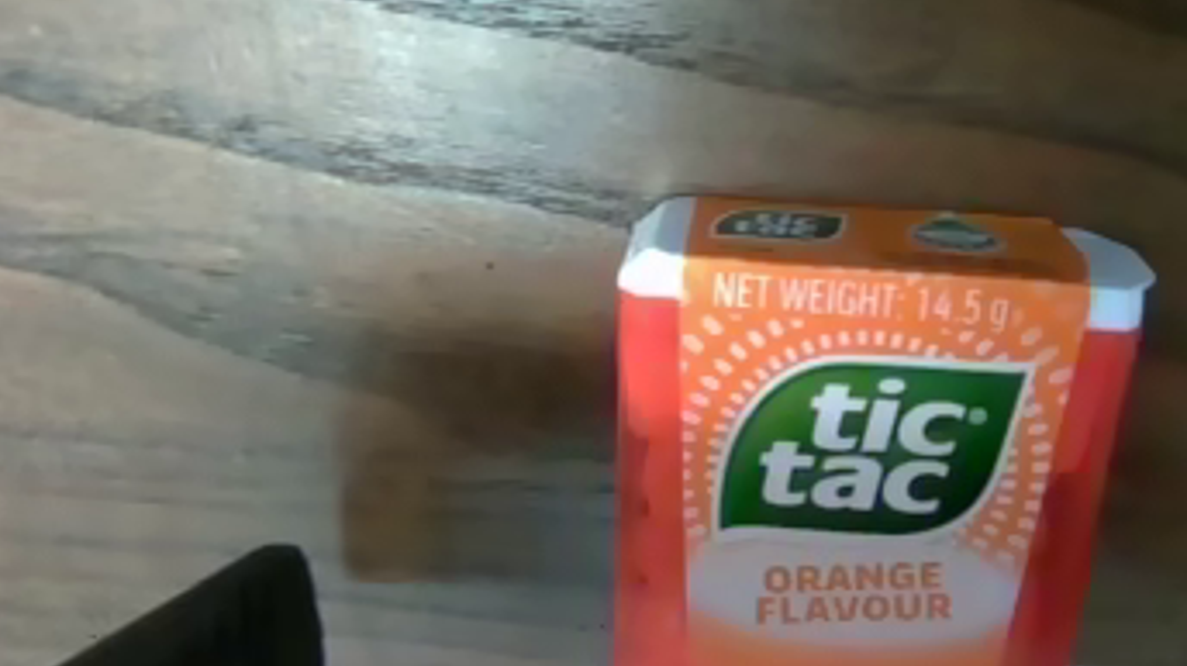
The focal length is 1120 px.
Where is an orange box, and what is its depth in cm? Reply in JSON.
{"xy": [878, 353], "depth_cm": 8.1}
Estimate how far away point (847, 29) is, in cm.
8.9
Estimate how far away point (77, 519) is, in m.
0.103
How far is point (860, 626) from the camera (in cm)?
8.9
